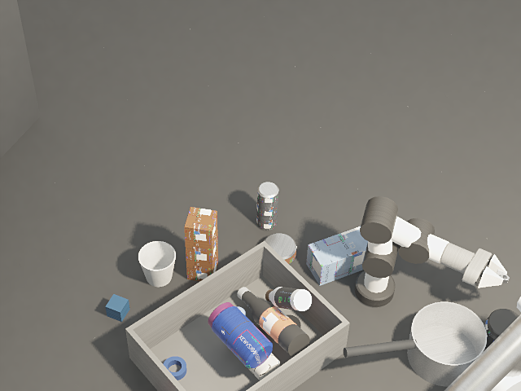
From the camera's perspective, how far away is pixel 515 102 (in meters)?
2.92

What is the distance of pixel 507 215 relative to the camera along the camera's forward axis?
8.663ft

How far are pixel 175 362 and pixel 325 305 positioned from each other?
367 millimetres

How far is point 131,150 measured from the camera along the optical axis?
2767mm

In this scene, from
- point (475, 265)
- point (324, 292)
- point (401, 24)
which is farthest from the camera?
point (401, 24)

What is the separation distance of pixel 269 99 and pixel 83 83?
54.2 centimetres

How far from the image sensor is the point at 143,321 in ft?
7.41

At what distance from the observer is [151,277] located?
7.974ft

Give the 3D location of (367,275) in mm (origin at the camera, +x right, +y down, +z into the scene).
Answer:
(254, 190, 2402)

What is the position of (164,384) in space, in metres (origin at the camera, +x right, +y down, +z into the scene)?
(-0.211, 0.414, 2.214)

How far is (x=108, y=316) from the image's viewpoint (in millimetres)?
2405

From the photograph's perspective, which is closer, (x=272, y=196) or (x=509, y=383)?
(x=509, y=383)

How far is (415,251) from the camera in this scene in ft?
7.68

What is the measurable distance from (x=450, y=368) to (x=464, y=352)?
0.431ft

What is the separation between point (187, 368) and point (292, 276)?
0.32 meters

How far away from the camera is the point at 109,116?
2851 mm

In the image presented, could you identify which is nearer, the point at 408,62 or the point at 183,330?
the point at 183,330
